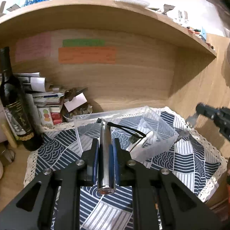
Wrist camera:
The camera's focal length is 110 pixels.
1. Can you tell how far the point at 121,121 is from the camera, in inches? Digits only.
16.1
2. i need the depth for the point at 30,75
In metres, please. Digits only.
0.194
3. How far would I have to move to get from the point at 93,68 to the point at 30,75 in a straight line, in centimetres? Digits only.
21.9
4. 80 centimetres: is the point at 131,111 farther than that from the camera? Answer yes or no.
no
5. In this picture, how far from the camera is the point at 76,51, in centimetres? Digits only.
30.3
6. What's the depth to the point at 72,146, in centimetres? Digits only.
27.7
